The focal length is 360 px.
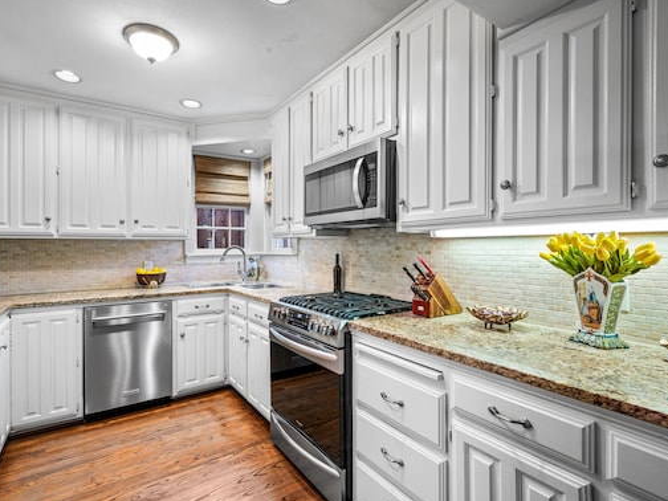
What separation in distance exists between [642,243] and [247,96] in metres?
2.70

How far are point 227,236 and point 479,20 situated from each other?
3.15 metres

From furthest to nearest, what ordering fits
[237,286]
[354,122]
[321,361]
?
[237,286] > [354,122] > [321,361]

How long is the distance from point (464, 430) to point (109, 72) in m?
3.02

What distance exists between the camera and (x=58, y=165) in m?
2.79

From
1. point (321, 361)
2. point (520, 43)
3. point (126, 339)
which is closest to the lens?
point (520, 43)

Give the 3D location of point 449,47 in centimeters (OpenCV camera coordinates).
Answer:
(53, -94, 173)

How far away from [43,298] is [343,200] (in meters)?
2.35

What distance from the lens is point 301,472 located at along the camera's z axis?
209cm

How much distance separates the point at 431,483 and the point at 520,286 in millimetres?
978

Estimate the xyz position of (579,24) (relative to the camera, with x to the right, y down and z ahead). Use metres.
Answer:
(0.83, -0.77, 1.32)

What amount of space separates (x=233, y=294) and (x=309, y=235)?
90cm

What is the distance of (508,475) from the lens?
3.76ft

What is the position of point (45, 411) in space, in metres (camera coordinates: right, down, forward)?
(-2.08, 1.16, 2.41)

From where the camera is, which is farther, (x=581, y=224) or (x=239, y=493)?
(x=239, y=493)

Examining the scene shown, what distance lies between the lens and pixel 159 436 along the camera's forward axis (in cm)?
242

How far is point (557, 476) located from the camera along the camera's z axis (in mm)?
1034

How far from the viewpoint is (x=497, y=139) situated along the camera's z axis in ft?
5.14

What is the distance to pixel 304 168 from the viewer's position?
2644mm

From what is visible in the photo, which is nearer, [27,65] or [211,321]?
[27,65]

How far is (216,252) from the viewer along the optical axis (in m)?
3.89

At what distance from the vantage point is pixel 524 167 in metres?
1.47
